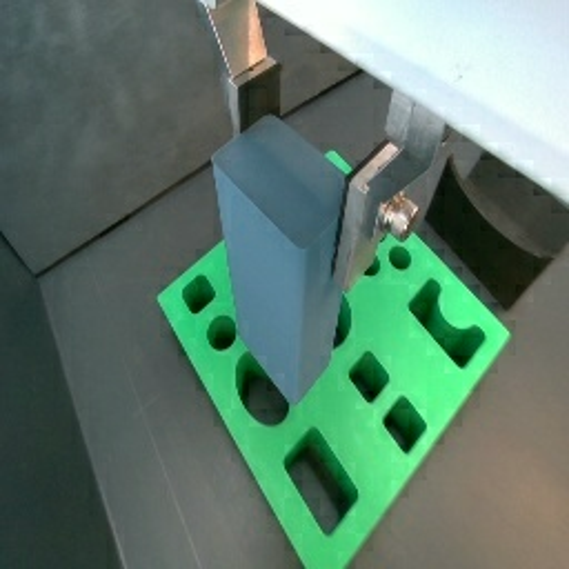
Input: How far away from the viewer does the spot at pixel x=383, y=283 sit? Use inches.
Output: ~12.9 in
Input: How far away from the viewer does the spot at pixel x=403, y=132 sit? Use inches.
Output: ~4.1 in
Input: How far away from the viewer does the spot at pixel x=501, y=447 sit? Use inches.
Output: ~12.4 in
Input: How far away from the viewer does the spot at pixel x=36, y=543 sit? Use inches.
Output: ~9.1 in
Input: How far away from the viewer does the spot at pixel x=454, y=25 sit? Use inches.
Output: ~2.5 in
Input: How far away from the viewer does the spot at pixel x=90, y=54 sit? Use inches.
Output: ~15.1 in
